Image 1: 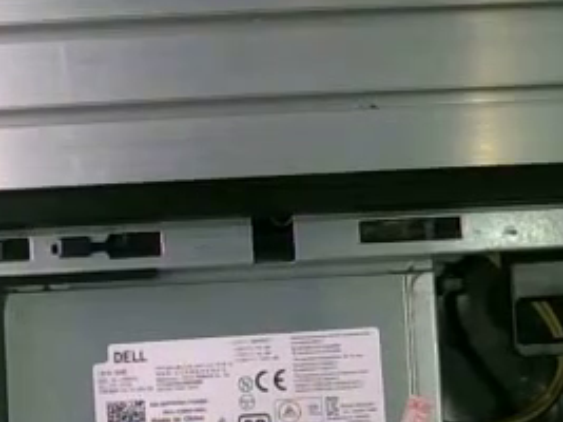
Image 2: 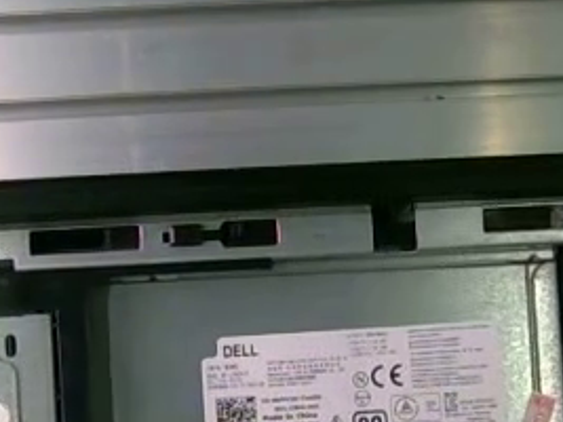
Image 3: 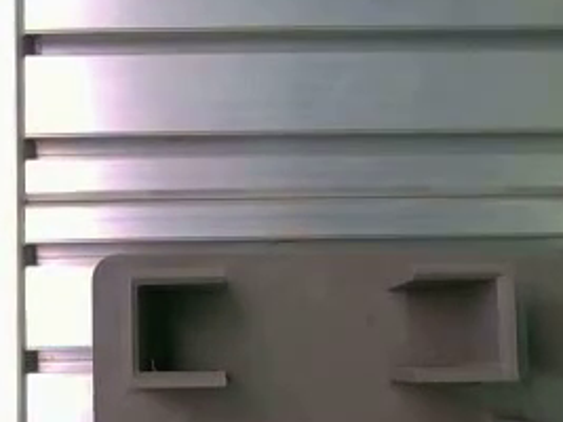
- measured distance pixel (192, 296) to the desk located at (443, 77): 12.7cm.
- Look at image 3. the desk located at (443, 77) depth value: 33.4cm.
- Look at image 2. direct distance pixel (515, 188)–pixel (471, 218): 1.3cm.
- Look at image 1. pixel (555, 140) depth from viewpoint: 41.1cm.
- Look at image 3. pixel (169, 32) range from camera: 32.7cm.
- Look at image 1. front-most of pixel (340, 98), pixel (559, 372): Pixel (559, 372).
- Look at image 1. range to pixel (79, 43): 39.5cm.
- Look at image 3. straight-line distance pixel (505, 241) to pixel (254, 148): 10.1cm.
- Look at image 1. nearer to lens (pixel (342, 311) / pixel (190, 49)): Pixel (342, 311).
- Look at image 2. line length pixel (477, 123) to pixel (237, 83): 11.1cm.
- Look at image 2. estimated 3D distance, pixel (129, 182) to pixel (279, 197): 3.7cm.
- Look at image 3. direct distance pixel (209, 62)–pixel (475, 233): 12.0cm.
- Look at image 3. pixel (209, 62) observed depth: 32.7cm.
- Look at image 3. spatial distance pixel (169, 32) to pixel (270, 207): 7.7cm.
